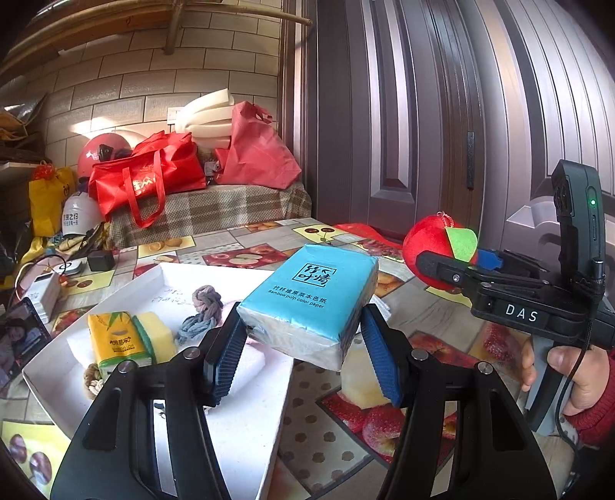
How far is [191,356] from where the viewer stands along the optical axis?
0.236 feet

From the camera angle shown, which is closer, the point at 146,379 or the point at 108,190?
the point at 146,379

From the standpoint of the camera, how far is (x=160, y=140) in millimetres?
629

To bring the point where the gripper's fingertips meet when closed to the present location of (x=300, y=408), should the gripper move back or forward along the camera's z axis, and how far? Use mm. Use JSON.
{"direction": "forward", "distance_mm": 36}

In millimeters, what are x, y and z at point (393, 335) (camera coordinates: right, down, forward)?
(36, 34, 86)

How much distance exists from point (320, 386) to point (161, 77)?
1.260 metres

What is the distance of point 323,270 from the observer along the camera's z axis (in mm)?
120

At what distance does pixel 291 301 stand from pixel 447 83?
66.3cm

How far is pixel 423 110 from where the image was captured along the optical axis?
1.978 feet

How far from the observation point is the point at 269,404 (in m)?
0.167

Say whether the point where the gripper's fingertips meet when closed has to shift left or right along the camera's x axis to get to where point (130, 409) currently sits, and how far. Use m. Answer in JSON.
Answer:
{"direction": "left", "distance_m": 0.051}

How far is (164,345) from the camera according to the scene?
0.177 metres

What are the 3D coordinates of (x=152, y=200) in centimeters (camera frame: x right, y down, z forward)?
(-46.9, -15.7, 61.2)

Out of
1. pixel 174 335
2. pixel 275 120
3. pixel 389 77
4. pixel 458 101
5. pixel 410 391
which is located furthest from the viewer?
pixel 275 120

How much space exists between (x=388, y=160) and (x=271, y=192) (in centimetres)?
44.7

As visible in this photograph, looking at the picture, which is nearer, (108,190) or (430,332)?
(430,332)

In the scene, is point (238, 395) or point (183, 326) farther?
point (183, 326)

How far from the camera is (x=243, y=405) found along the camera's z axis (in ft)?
0.533

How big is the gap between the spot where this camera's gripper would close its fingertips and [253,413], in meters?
0.107

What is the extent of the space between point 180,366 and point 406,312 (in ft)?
0.987

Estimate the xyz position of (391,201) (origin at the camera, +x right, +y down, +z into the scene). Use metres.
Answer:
(0.326, -0.186, 0.823)

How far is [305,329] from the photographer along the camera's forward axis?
3.45 inches

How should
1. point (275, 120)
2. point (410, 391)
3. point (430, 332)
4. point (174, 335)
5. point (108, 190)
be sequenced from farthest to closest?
1. point (275, 120)
2. point (108, 190)
3. point (430, 332)
4. point (174, 335)
5. point (410, 391)

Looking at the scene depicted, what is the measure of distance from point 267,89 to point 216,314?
121.2 centimetres

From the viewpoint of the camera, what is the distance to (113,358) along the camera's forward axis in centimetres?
13.4

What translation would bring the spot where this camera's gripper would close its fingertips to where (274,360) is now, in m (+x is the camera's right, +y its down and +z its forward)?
(-0.029, 0.074, 0.088)

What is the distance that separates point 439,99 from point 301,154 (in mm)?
591
